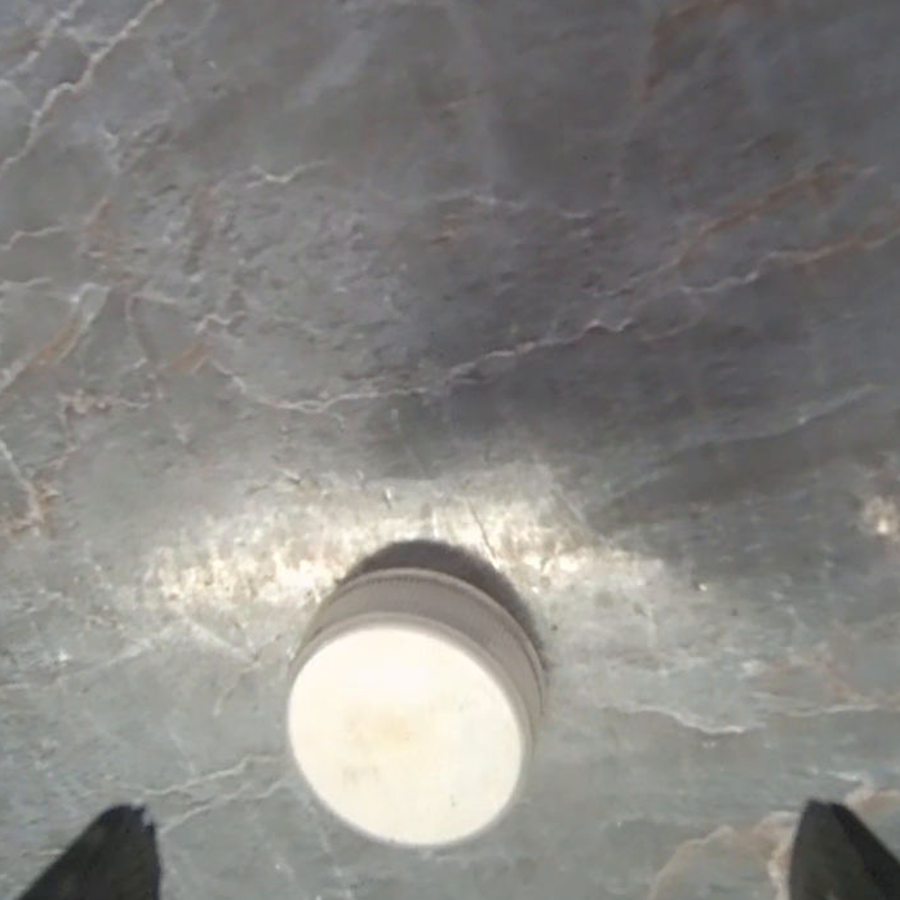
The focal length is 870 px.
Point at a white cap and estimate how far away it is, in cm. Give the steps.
Position in the image: (413, 682)
Opposite edges: (372, 836), (453, 577)
Size in pixels = √((453 - 372)² + (836 - 577)²) = 271 px
Real size ≈ 4.0 cm
Depth = focal length × real size / size in pixels = 870 × 4.0 / 271 = 12.8 cm
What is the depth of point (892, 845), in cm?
13.4
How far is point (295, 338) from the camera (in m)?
0.128
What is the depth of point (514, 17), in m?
0.111
